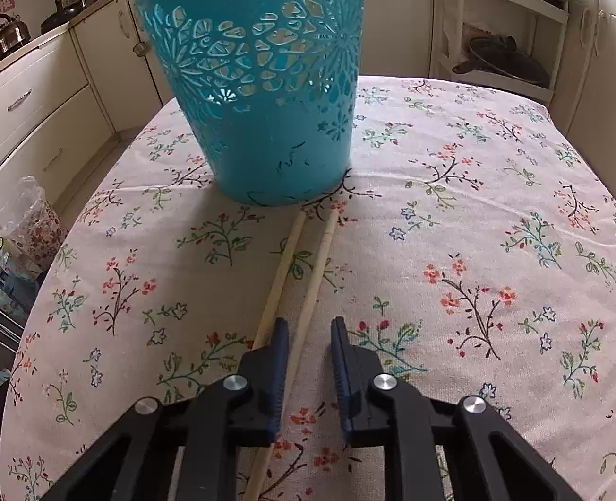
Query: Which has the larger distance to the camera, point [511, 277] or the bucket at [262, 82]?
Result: point [511, 277]
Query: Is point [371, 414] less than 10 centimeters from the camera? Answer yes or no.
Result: yes
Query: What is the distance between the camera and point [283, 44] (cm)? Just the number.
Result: 9.8
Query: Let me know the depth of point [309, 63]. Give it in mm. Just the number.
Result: 111
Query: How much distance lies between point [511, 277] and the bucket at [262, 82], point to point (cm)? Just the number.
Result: 16.1
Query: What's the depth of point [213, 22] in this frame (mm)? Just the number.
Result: 85
